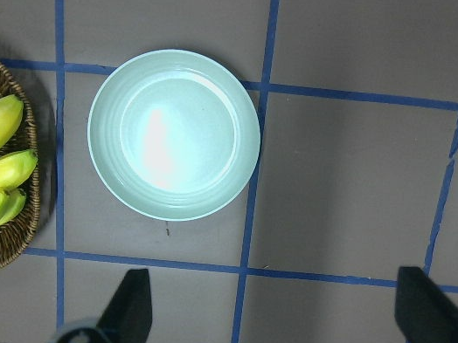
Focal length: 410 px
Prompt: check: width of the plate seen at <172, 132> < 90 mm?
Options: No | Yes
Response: No

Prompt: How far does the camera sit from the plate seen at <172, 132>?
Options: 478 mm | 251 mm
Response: 478 mm

